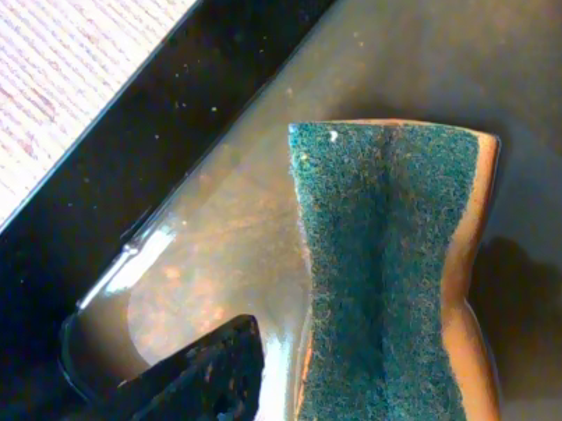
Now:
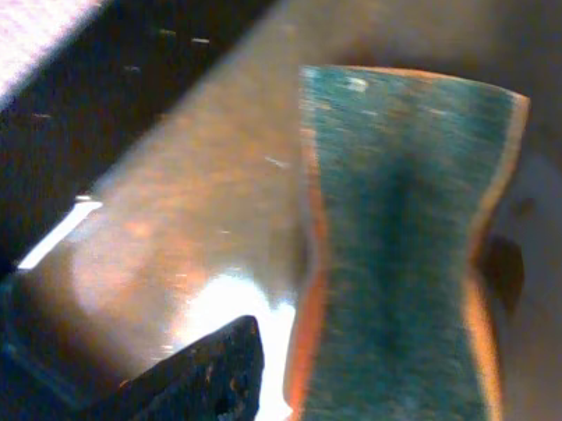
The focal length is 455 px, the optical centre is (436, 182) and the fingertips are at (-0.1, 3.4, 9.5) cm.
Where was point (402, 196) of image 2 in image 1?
[382, 231]
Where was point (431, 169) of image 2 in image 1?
[404, 206]
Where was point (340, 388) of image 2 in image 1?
[329, 411]
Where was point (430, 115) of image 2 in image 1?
[400, 157]
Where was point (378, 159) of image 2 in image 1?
[356, 199]
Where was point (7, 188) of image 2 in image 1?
[64, 241]
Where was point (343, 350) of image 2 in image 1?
[329, 375]
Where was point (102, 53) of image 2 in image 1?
[128, 127]
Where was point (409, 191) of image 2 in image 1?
[388, 227]
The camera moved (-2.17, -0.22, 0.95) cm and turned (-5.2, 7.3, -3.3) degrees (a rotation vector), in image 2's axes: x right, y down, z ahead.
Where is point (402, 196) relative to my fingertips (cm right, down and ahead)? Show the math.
Match in image 1: (382, 231)
Lens distortion: small
Corrected for the turn = (382, 231) rotated by (5.2, -7.3, 3.3) degrees = (321, 185)
Disparity in x = 321 - 402 = -81 px
Pixels from centre = 321 - 436 = -115 px
Depth = (focal length * move right - pixels from centre * move ahead) / disparity = (455 * (-2.17) - (-115) * 0.95) / (-81) = (-987.35 - (-109.25)) / (-81) = -878.1 / (-81) = 10.8 cm
Right of the camera = (x - centre x) * depth / focal length = (402 - 436) * 10.8 / 455 = -0.8 cm
Down from the camera = (y - centre y) * depth / focal length = (196 - 182) * 10.8 / 455 = 0.3 cm
Offset = (right, down, depth) - fingertips = (-0.8, 0.3, 10.8) - (-0.1, 3.4, 9.5) = (-0.7, -3.1, 1.3) cm
Between the fingers? no
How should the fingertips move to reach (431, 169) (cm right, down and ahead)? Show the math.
Match in image 1: (404, 206)
Lens distortion: small
Corrected for the turn = (404, 206) rotated by (5.2, -7.3, 3.3) degrees = (345, 161)
Disparity in x = 345 - 431 = -86 px
Pixels from centre = 345 - 436 = -91 px
Depth = (focal length * move right - pixels from centre * move ahead) / disparity = (455 * (-2.17) - (-91) * 0.95) / (-86) = (-987.35 - (-86.45)) / (-86) = -900.9 / (-86) = 10.5 cm
Right of the camera = (x - centre x) * depth / focal length = (431 - 436) * 10.5 / 455 = -0.1 cm
Down from the camera = (y - centre y) * depth / focal length = (169 - 182) * 10.5 / 455 = -0.3 cm
Offset = (right, down, depth) - fingertips = (-0.1, -0.3, 10.5) - (-0.1, 3.4, 9.5) = (0.0, -3.7, 1.0) cm
Between the fingers? no
